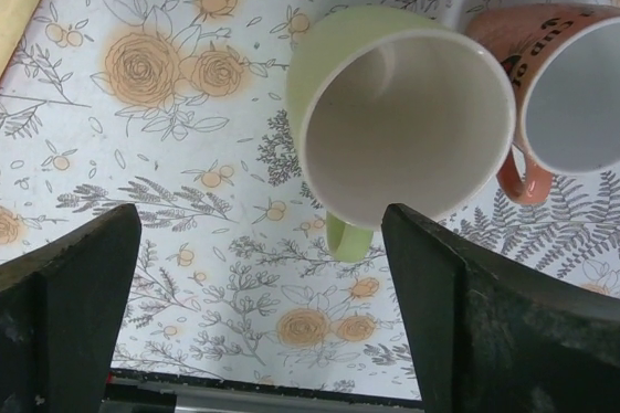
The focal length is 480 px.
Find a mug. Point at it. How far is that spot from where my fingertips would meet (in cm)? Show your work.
Where the fingertips would meet: at (260, 213), depth ≈ 14.9 cm
Mug: at (595, 61), depth ≈ 22.2 cm
Ahead = object depth - fingertip depth = 22.2 - 14.9 = 7.3 cm
Right of the fingertips ≈ 15.7 cm
Down from the fingertips ≈ -6.2 cm
Straight-line distance = √(ahead² + right² + down²) = √(7.3² + 15.7² + (-6.2)²) = 18.4 cm
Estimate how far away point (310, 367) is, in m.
0.373
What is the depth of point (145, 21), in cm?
24.9
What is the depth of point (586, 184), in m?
0.314
